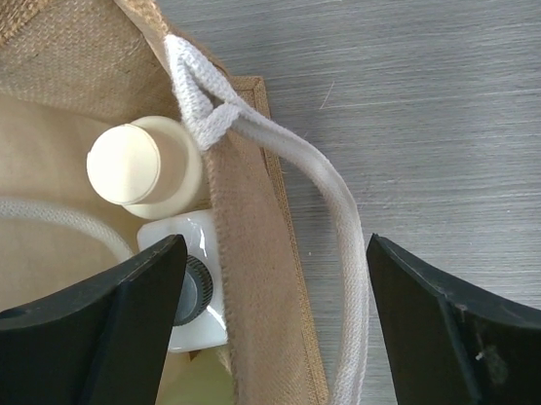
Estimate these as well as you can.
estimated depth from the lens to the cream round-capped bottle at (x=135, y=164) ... 218 millimetres
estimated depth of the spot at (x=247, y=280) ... 139 millimetres
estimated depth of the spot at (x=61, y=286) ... 250 millimetres
